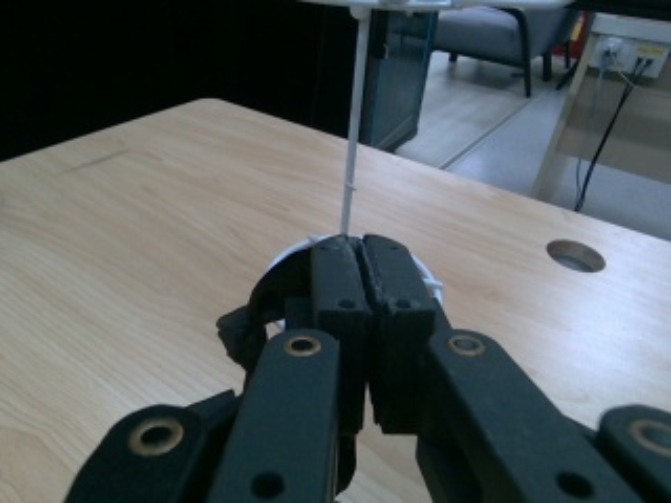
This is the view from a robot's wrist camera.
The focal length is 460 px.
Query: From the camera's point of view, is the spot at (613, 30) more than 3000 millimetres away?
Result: no
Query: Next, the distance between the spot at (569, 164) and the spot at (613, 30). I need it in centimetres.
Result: about 48.8 centimetres
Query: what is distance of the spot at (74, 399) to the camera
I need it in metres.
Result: about 0.258 metres
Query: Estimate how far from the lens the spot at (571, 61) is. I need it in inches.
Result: about 142.9 inches
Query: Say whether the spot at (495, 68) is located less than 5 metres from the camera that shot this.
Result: yes
